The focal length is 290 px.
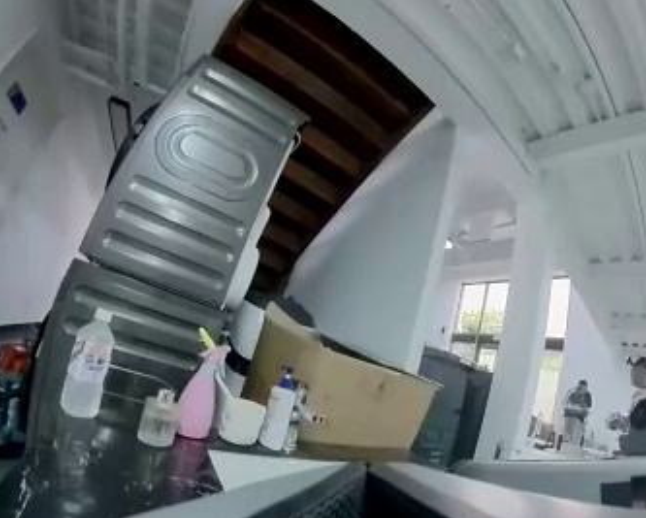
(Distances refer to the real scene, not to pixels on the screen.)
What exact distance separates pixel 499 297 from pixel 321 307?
2.793 m

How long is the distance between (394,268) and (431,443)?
1031mm

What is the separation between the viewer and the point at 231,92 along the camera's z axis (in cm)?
106.4

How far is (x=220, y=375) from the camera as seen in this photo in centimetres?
64.6

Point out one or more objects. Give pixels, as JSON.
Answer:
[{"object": "bottle", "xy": [88, 369]}]

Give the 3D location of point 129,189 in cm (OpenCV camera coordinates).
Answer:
(-59.3, -23.1, 85.0)

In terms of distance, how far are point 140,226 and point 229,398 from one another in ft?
1.934

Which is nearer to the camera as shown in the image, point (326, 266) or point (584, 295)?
point (326, 266)

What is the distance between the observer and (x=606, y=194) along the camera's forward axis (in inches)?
71.13

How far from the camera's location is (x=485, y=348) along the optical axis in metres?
3.368

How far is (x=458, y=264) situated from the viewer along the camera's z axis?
3504 millimetres

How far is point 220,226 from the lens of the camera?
38.61 inches

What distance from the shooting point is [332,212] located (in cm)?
231.4

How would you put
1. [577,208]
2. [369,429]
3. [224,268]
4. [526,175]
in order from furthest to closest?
[577,208] > [526,175] > [224,268] > [369,429]

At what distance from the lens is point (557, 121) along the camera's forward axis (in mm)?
1566

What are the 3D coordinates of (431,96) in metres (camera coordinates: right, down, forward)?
(0.601, -0.983, 1.598)

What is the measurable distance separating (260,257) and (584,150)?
8.567 feet

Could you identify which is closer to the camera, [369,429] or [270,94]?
[369,429]
